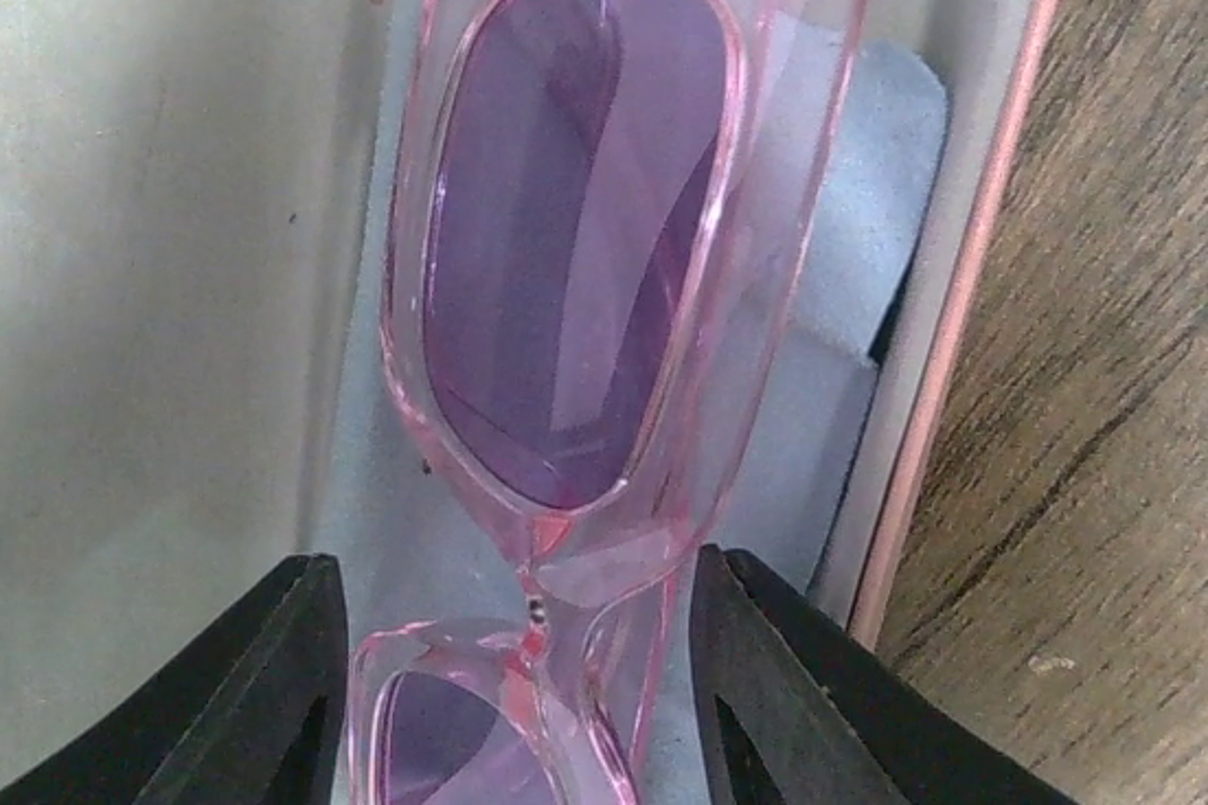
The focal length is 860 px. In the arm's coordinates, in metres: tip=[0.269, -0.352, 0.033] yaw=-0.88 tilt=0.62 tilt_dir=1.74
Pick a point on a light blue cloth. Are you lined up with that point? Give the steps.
Light blue cloth: at (415, 562)
Going straight down, the gripper lands at: (520, 603)
Gap right in the picture ≈ -0.014 m
Gap up in the picture ≈ 0.002 m
Picture right, in the arm's axes = (cos(yaw), sin(yaw)) = (cos(-0.88), sin(-0.88)) = (0.637, -0.771)
Picture up, in the arm's axes = (-sin(yaw), cos(yaw)) = (0.771, 0.637)
Move = gap right × picture right + gap up × picture up = -0.014 × (0.637, -0.771) + 0.002 × (0.771, 0.637) = (-0.007, 0.012) m
Target = tip + move = (0.269, -0.352) + (-0.007, 0.012) = (0.262, -0.340) m
Length of the move = √((-0.007)² + 0.012²) = 0.014 m
Lined up (within 0.02 m)? 0.014 < 0.02, so yes
